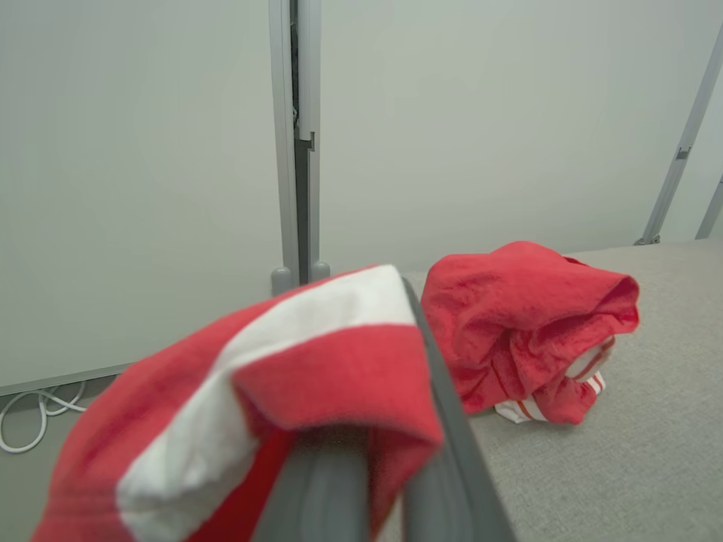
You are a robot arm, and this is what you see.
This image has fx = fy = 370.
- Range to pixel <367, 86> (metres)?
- 0.649m.
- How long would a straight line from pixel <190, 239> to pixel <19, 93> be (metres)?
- 0.297m.
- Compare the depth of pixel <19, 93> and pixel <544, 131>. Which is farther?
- Pixel <544, 131>.
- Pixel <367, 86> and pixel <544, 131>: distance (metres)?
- 0.447m.
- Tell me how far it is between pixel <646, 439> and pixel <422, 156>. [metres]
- 0.623m.
